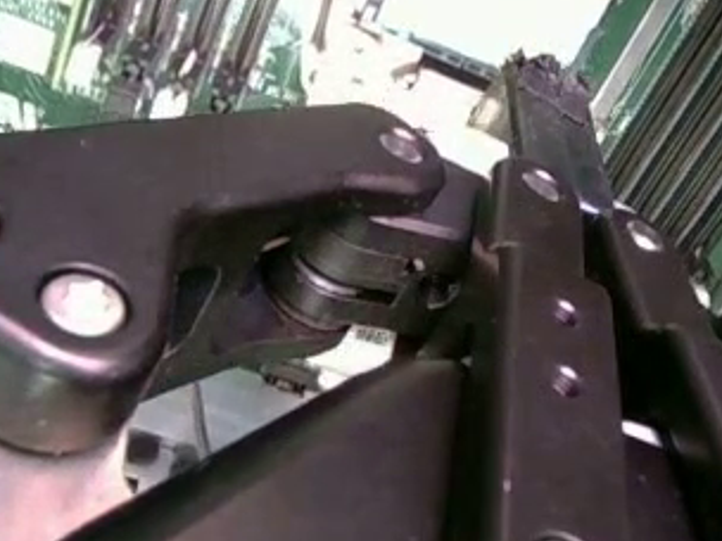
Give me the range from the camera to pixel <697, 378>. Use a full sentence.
Pixel <697, 378> sits 9.4 centimetres from the camera.

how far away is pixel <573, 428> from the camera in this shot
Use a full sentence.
Seen from the camera, pixel <573, 428> lies at a depth of 7.8 centimetres.

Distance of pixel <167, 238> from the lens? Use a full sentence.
By my estimate, pixel <167, 238> is 8.4 centimetres from the camera.

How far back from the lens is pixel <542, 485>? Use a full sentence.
The distance from the camera to pixel <542, 485> comes out to 7.0 centimetres.

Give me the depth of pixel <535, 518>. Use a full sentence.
The estimated depth of pixel <535, 518> from the camera is 6.7 centimetres.

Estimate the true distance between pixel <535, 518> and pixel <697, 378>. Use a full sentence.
The real-world distance between pixel <535, 518> and pixel <697, 378> is approximately 3.5 centimetres.

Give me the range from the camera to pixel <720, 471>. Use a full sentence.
The camera depth at pixel <720, 471> is 8.4 centimetres.

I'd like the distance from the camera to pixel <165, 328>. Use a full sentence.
The picture puts pixel <165, 328> at a depth of 7.6 centimetres.

